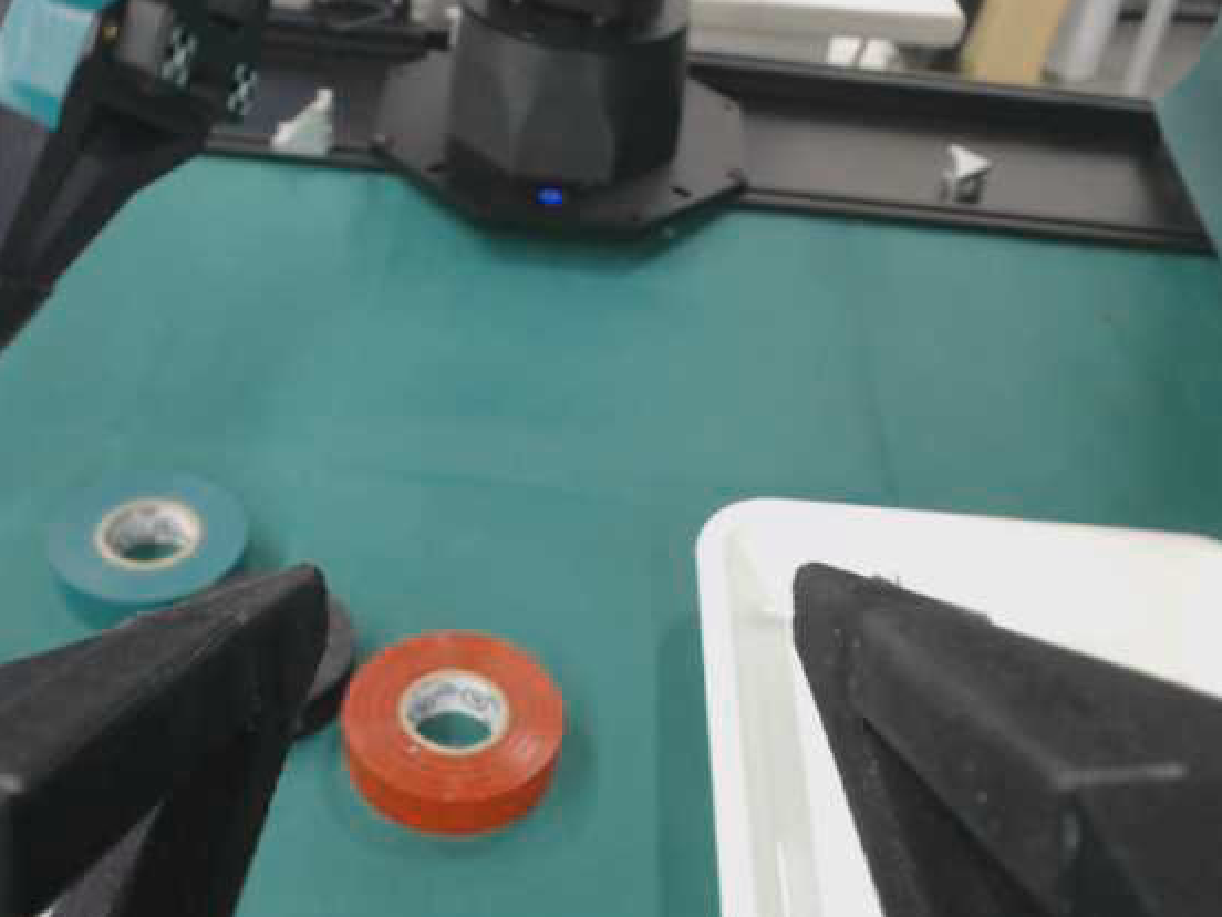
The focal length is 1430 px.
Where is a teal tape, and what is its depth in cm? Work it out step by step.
Pixel: (138, 539)
Opposite edges: (49, 540), (246, 540)
Span in pixels = 246 - 49 = 197 px
Real span ≈ 6.9 cm
Depth = focal length × real span / span in pixels = 1430 × 6.9 / 197 = 50.1 cm
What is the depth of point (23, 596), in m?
0.51
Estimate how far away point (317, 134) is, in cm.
76.0
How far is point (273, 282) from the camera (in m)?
0.67
